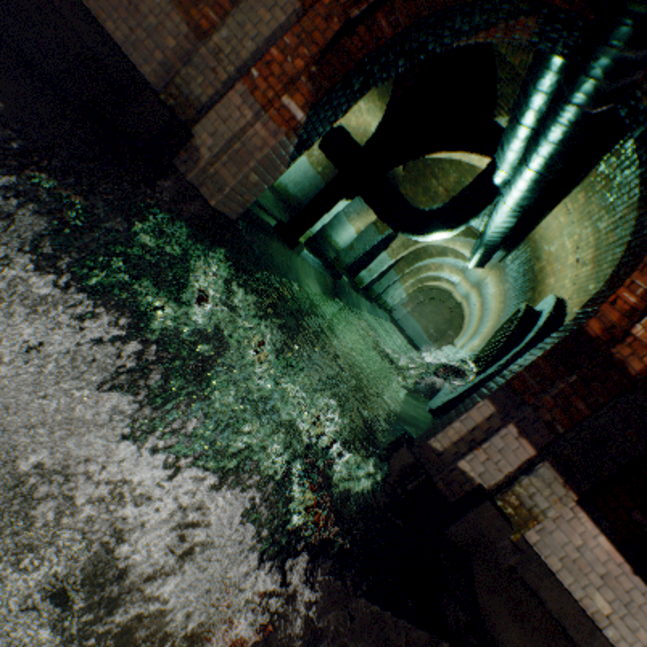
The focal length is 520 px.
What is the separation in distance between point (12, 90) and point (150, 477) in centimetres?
255

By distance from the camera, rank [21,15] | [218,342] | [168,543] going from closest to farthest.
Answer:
[168,543] → [218,342] → [21,15]

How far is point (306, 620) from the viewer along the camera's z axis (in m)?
2.64

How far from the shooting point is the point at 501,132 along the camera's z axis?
30.5 ft

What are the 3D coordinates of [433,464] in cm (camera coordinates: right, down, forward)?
(105, 137, 486)

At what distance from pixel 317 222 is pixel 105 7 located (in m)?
5.46

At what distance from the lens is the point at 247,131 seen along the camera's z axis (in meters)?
5.29

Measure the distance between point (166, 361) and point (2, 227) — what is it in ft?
4.31

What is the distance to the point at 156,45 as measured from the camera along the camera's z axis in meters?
5.48

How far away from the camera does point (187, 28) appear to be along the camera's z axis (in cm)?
542

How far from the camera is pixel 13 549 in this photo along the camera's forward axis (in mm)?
3322

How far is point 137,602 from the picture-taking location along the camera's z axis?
293 centimetres

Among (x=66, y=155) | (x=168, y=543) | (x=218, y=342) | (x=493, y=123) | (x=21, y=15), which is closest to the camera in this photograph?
(x=168, y=543)

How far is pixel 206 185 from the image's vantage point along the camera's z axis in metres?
5.39

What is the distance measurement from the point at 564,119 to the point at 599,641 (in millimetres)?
5055

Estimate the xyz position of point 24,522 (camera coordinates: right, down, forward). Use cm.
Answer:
(-201, 135, 331)

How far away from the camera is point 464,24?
5.26 meters

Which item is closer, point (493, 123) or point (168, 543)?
point (168, 543)

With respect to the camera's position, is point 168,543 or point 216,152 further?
point 216,152

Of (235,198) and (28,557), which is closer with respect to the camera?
(28,557)

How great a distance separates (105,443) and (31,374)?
69 cm

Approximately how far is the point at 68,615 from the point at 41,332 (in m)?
1.89

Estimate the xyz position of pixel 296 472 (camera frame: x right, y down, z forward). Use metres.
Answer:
(-0.19, 1.03, 3.45)
